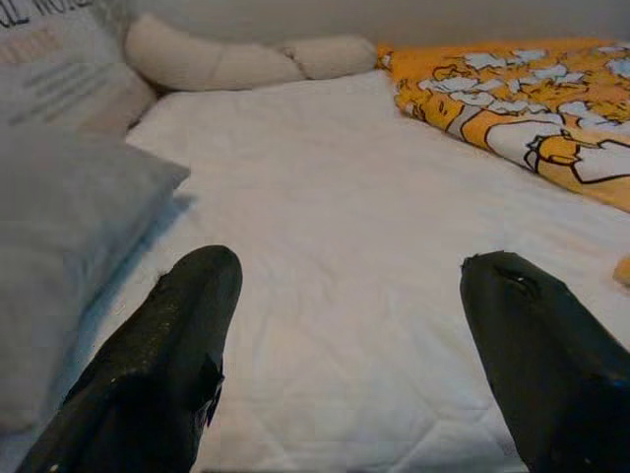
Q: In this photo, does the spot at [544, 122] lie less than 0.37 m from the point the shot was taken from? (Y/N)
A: N
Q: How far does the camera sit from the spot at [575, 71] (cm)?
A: About 102.8 cm
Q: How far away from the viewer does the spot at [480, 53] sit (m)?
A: About 1.265 m
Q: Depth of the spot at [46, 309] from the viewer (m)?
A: About 0.329 m
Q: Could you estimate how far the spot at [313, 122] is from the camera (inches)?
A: About 34.5 in
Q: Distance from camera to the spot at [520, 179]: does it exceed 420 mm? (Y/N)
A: Y
